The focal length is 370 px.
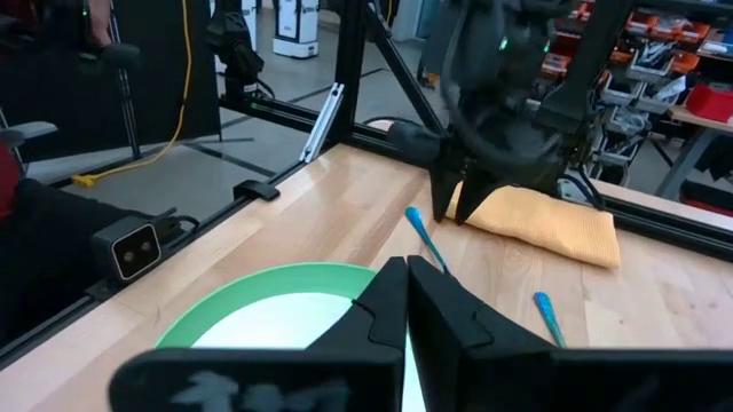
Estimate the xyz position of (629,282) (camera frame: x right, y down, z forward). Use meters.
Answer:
(0.325, 0.092, 0.458)

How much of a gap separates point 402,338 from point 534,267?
44.7cm

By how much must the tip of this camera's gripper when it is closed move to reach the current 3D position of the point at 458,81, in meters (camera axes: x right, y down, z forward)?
(0.062, -0.119, 0.186)

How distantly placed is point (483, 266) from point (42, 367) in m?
0.42

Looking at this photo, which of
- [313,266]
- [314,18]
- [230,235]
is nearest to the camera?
[313,266]

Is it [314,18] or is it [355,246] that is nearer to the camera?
[355,246]

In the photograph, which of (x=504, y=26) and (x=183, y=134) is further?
(x=183, y=134)

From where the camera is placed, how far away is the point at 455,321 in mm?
67

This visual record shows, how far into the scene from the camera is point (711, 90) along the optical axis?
1.72m

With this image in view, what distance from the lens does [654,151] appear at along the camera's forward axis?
330.9 centimetres

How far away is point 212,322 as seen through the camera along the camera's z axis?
0.954 feet

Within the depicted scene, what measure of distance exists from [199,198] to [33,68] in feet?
3.10

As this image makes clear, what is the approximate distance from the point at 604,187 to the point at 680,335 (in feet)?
1.17

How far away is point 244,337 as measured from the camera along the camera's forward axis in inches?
9.33

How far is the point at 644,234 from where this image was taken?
561 mm

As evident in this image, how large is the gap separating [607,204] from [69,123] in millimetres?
2387

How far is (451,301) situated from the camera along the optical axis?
75 mm

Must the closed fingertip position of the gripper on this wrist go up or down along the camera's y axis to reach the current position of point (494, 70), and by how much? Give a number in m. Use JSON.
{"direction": "up", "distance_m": 0.124}

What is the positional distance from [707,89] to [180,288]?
2.36 meters

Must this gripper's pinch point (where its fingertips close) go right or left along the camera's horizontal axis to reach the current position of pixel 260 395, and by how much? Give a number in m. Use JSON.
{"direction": "left", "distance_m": 0.021}

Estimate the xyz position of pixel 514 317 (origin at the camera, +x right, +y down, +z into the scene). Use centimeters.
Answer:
(15.1, 11.3, 38.0)

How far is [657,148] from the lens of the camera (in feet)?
10.59

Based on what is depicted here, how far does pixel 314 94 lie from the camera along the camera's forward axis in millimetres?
3349

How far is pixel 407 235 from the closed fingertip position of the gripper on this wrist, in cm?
36.9

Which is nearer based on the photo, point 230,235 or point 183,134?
point 230,235

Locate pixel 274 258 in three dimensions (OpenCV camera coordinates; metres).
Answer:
(-0.103, 0.055, 0.405)

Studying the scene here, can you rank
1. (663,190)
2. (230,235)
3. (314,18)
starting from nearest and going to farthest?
(230,235)
(663,190)
(314,18)
